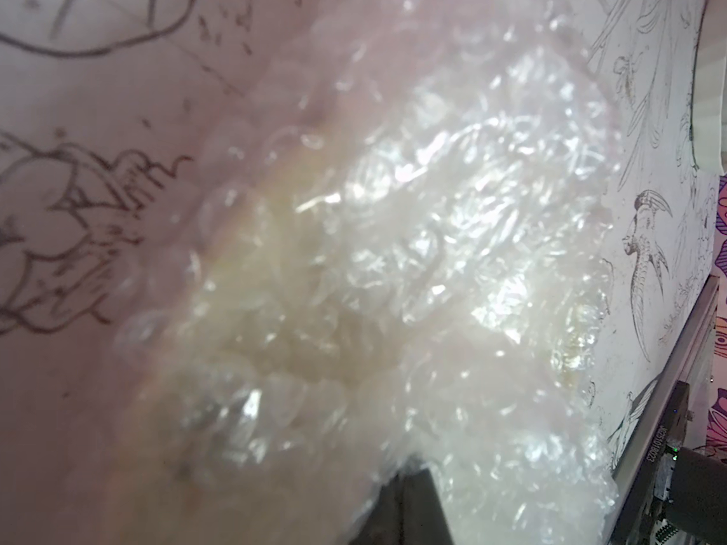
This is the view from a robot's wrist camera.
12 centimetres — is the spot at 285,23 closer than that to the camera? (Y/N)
Y
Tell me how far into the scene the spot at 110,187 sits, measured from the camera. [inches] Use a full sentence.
The distance between the lens and the spot at 110,187 is 2.7 inches.
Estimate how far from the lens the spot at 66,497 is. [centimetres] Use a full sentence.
From where the picture was taken, the spot at 66,497 is about 7.3 centimetres away.
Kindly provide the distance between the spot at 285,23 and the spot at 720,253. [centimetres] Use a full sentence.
The distance separating the spot at 285,23 and the spot at 720,253 is roughly 62.1 centimetres.
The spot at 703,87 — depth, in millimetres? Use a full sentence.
The depth of the spot at 703,87 is 283 millimetres.
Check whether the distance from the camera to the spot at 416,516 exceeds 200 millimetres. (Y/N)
N
